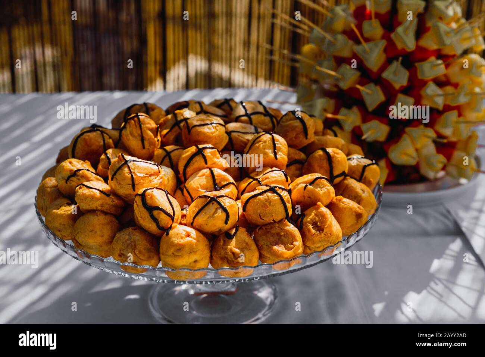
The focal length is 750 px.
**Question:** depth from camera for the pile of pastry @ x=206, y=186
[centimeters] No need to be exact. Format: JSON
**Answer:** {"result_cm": 66}

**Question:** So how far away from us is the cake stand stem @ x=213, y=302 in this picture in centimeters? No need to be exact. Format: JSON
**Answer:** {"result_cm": 76}

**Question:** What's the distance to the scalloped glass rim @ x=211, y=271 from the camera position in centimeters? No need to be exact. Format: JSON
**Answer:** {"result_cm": 62}

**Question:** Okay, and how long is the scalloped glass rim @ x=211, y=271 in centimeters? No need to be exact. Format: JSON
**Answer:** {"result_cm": 27}

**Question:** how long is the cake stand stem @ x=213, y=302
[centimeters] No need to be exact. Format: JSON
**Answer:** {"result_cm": 13}

